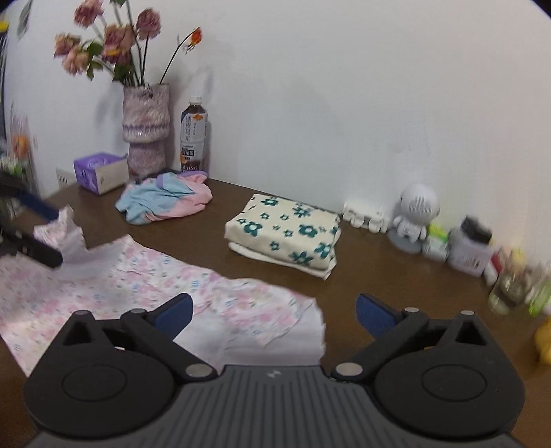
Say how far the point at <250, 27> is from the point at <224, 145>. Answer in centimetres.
30.4
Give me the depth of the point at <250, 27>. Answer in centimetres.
44.2
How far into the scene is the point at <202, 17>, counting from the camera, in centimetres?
45.4
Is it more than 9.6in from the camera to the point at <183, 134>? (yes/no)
Yes
